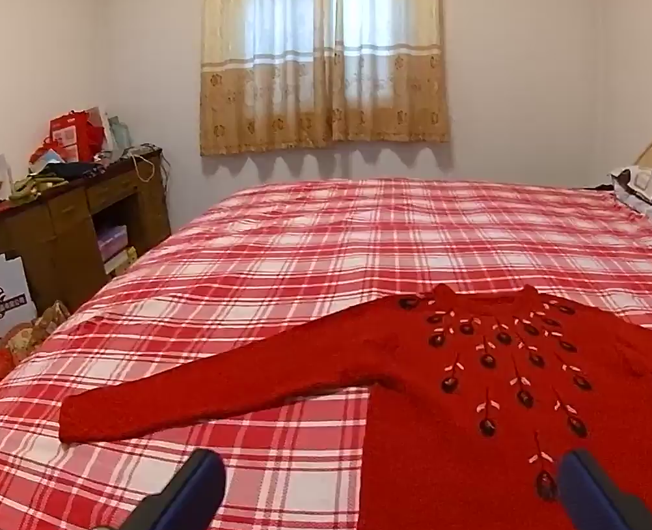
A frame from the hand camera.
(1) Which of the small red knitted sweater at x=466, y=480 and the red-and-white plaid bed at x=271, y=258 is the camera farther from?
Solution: red-and-white plaid bed
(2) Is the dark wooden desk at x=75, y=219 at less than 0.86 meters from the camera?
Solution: Nope
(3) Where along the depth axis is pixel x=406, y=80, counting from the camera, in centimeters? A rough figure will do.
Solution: 214
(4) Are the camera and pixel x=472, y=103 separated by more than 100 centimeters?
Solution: Yep
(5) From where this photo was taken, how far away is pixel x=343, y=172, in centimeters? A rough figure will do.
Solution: 245
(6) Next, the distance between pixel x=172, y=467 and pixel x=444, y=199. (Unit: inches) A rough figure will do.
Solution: 45
